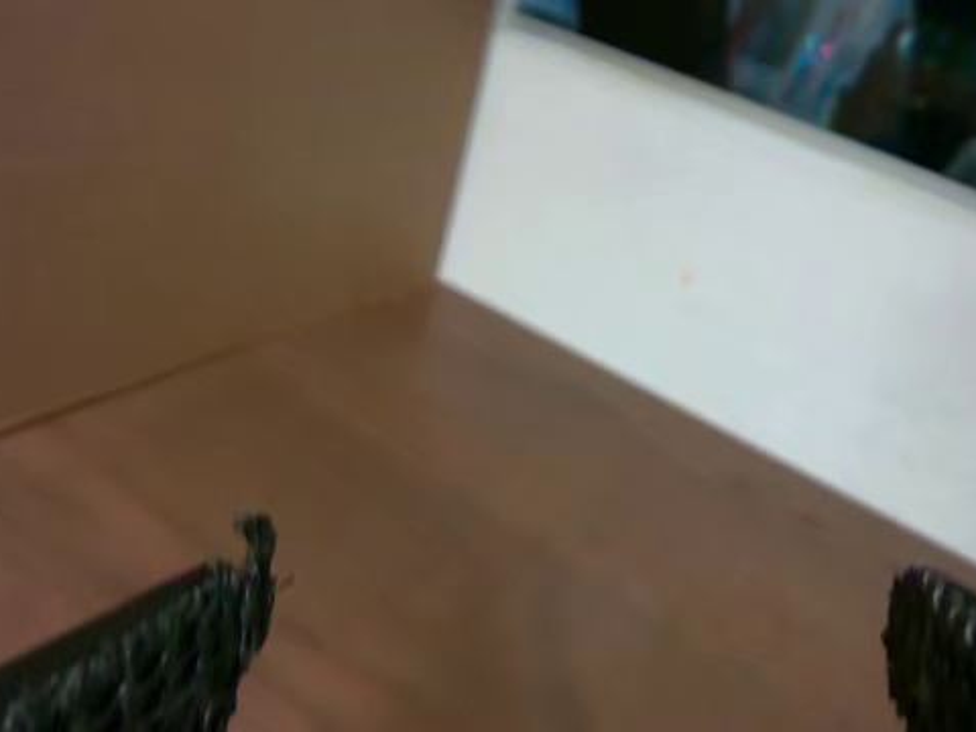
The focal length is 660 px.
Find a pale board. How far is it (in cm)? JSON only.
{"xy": [836, 306], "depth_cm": 75.8}
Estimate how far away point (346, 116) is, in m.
0.673
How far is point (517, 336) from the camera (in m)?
0.917
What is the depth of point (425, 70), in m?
0.741
